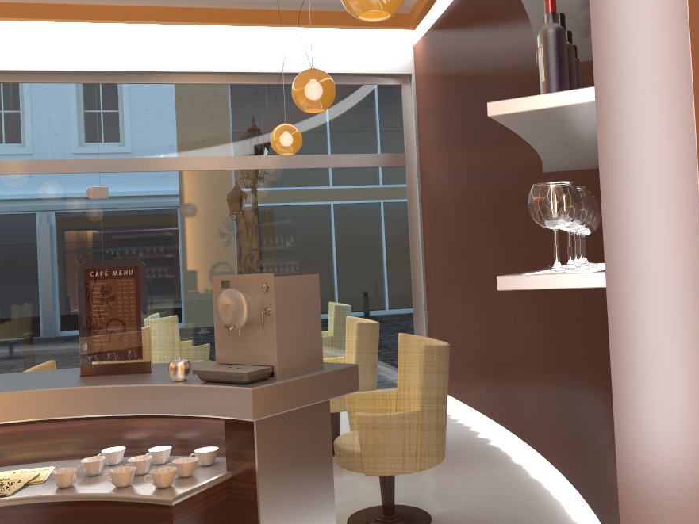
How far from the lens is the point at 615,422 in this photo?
1570 millimetres

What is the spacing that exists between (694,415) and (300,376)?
1.21 m

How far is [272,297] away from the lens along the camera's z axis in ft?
7.42

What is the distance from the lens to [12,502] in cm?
210

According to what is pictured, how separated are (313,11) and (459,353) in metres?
3.66

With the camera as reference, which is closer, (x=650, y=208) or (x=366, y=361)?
(x=650, y=208)

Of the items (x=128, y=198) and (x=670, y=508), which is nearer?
(x=670, y=508)

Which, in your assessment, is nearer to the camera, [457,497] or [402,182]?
[457,497]

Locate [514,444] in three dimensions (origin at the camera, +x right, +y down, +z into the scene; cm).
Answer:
(128, 141, 545)

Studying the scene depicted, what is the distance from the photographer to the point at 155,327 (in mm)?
7161

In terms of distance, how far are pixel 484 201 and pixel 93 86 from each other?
13.5 ft

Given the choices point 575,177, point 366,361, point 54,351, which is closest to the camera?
point 575,177

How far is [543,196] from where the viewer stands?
1.67 metres

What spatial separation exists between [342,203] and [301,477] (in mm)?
5335

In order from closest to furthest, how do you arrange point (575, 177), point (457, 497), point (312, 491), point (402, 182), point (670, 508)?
point (670, 508), point (312, 491), point (575, 177), point (457, 497), point (402, 182)

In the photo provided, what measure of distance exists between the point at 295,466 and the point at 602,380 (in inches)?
64.8

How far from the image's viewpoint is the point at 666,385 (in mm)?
1518

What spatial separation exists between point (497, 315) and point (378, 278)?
7.26 ft

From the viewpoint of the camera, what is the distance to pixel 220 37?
23.7ft

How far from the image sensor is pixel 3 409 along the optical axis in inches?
90.7

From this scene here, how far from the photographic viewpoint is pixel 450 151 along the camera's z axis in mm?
6609

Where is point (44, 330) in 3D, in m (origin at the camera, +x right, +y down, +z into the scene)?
(-2.98, 0.67, 6.96)

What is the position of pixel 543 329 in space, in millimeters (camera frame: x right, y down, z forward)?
(1261, 439, 4563)
